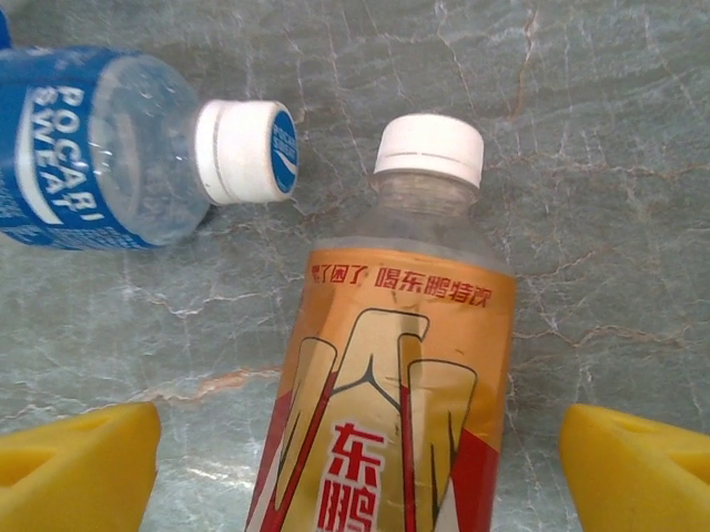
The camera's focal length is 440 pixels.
From the camera's viewpoint, on which side of the orange-red bottle located at <389, 377> is the Pocari Sweat bottle located at <93, 150> located: right or left?
Answer: Left
Turn the image upside down: which of the orange-red bottle located at <389, 377> or the Pocari Sweat bottle located at <93, 150> would now appear lower?
Answer: The Pocari Sweat bottle
If the camera were centred on the orange-red bottle located at <389, 377> and should pan to centre the Pocari Sweat bottle located at <93, 150>, which pan direction would be an error, left or right?
Answer: Right
